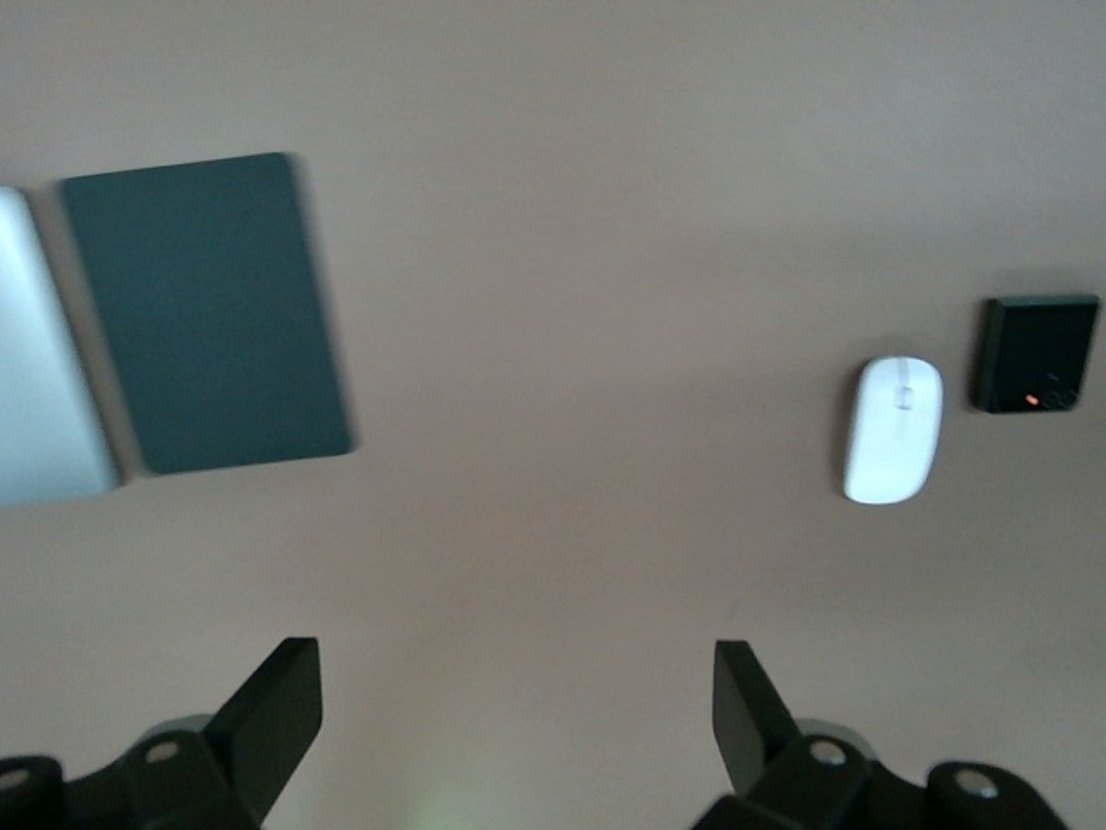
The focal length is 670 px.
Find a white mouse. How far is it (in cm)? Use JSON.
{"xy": [896, 419], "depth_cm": 47.2}
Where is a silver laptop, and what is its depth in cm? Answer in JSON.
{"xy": [56, 457], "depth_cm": 47.3}
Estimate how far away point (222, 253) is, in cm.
44.2
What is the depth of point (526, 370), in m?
0.475
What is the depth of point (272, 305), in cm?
45.3
